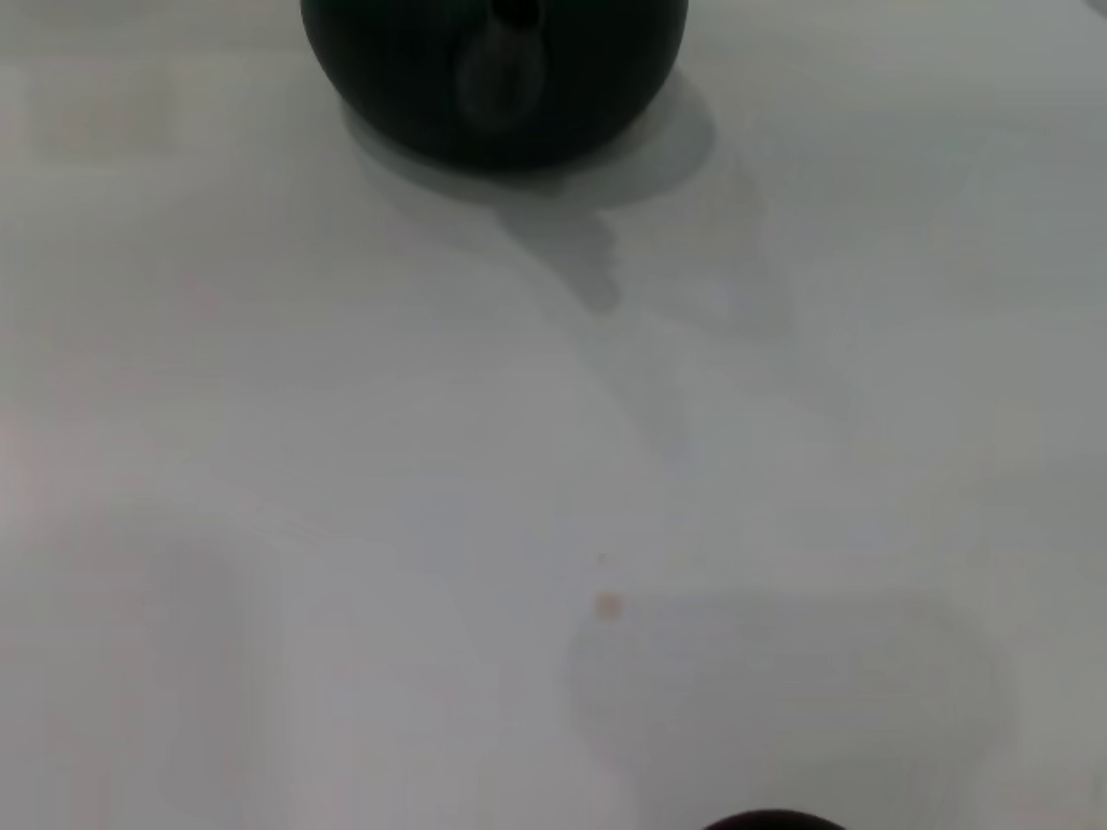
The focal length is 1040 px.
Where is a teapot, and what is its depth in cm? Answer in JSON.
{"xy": [486, 85], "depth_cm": 29.4}
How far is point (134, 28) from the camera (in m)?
0.40
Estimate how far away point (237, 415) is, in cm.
27.2
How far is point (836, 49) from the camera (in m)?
0.43
